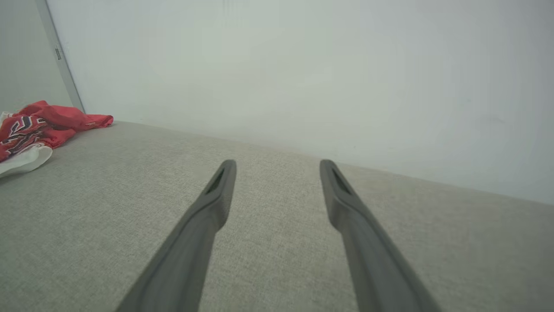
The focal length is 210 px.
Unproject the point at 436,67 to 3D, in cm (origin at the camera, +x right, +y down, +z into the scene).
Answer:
(29.0, -15.5, 37.1)

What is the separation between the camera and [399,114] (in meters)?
0.424

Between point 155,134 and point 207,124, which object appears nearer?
point 155,134

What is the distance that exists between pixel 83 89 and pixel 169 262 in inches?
41.60

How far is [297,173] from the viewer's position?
29.5 cm

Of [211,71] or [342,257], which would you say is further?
[211,71]

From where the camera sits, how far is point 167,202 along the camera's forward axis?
0.231 m

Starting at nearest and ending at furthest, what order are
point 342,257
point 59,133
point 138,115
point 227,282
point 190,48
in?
1. point 227,282
2. point 342,257
3. point 59,133
4. point 190,48
5. point 138,115

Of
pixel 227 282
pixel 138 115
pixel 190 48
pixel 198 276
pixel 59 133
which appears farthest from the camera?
pixel 138 115

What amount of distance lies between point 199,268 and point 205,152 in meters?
0.302

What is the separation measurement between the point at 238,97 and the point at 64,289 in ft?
1.555

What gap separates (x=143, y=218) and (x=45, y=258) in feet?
0.259

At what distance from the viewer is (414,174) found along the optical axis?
46.2 cm

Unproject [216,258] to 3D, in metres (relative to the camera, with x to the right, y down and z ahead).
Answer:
(-0.049, 0.086, 0.172)

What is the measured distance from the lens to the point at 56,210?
0.214 meters

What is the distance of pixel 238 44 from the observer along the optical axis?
0.489 meters

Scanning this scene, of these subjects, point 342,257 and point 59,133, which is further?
point 59,133

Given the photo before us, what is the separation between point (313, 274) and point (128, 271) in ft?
0.474

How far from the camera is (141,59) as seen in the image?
616mm

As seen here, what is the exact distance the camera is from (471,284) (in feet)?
0.508

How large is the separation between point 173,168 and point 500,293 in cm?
36.0

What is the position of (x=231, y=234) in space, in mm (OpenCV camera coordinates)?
(-41, 74, 194)

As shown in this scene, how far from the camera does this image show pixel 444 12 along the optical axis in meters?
0.335
